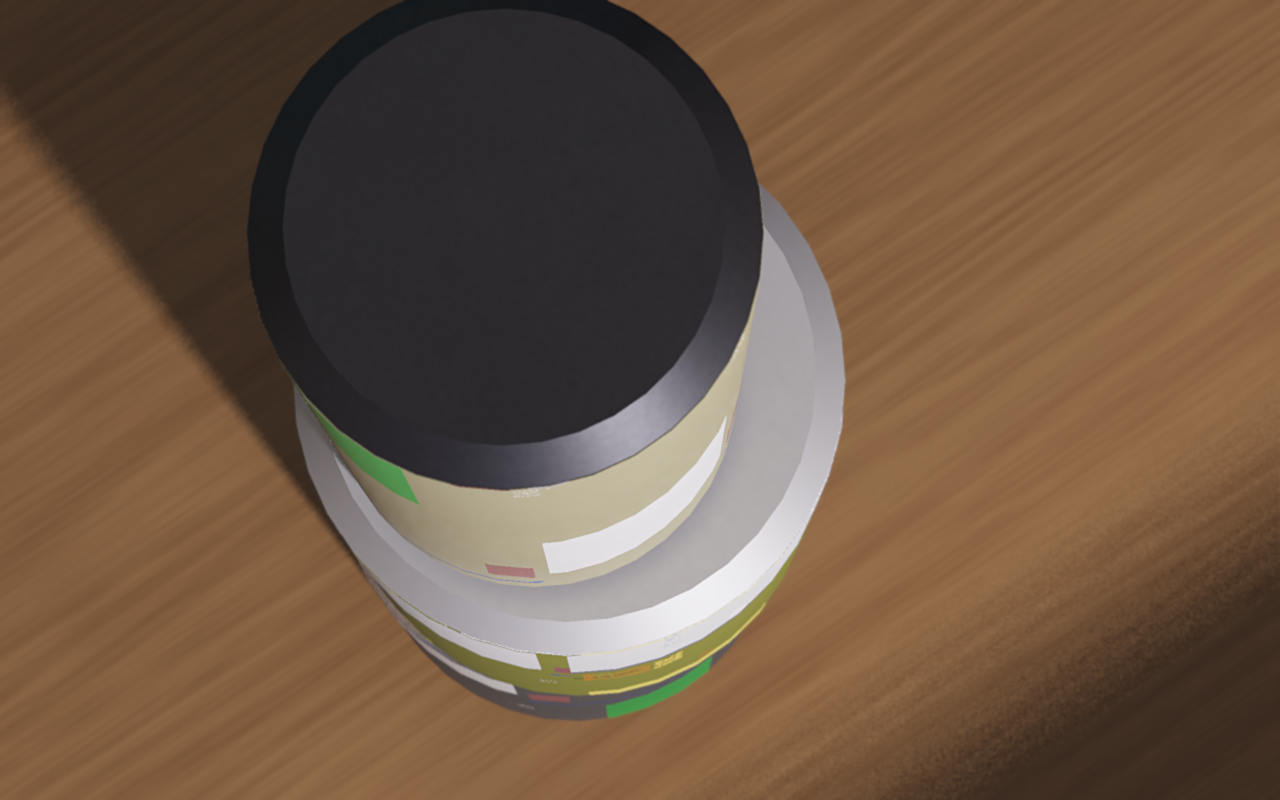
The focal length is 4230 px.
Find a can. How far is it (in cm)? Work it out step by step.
Location: (513, 277)
Endpoints: (254, 293), (757, 293)
Span in the image = 757 - 254 = 503 px
Actual span: about 5.1 cm
Distance = focal length * actual span / span in the image = 4230 * 5.1 / 503 = 42.9 cm
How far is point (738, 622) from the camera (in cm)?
63.0
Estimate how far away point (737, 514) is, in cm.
56.1
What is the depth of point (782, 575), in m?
0.646
